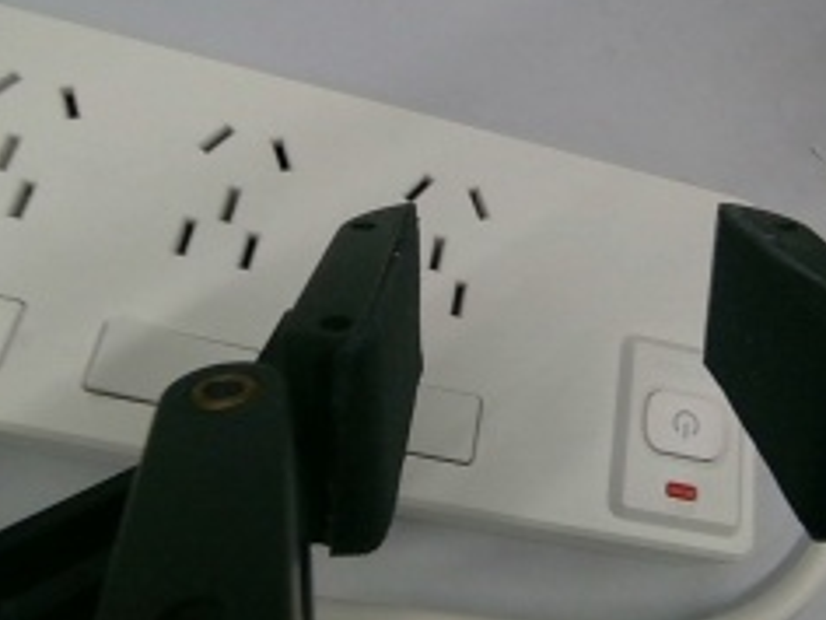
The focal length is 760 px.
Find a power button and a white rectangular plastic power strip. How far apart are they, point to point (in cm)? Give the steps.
Power button: at (680, 415), depth ≈ 16.2 cm
White rectangular plastic power strip: at (68, 194), depth ≈ 15.0 cm
Difference in the image plane ≈ 13.2 cm
Depth difference = 16.2 - 15.0 = 1.2 cm
Total distance = √(difference in the image plane² + depth difference²) = √(13.2² + 1.2²) = 13.3 cm
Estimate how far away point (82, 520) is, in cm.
7.0
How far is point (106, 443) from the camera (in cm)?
13.6
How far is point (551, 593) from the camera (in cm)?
16.7
